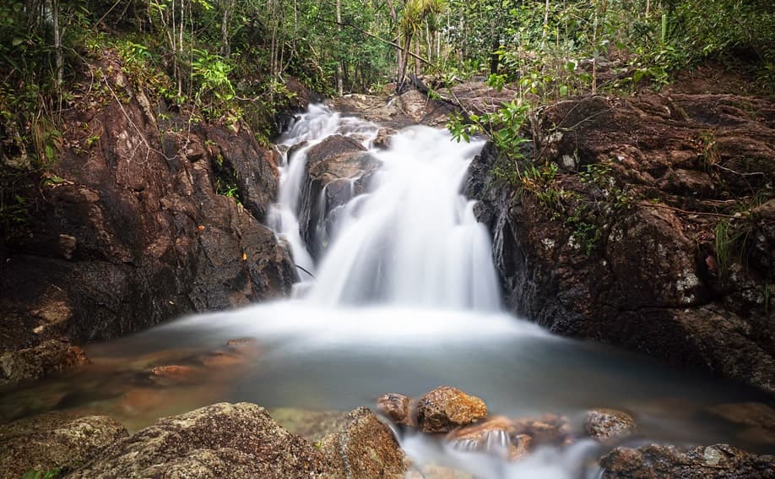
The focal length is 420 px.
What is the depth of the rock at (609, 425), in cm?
328.1
